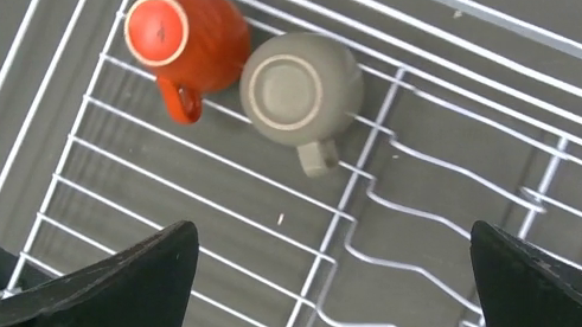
Query: To put the cup dead centre, is aiming the camera a bit more to the right the correct fix?
Result: no
Query: Moving your eyes upward from the bottom of the picture, which do you hit first: the handle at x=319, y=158 or the cup?
Result: the handle
Query: After the handle and the cup trade places, the cup ends up on which side of where it started in the image, right or left?
Result: right
Query: Suppose a haze effect is added that grows stronger toward the top of the picture; which of the handle or the cup looks hazier?
Result: the cup
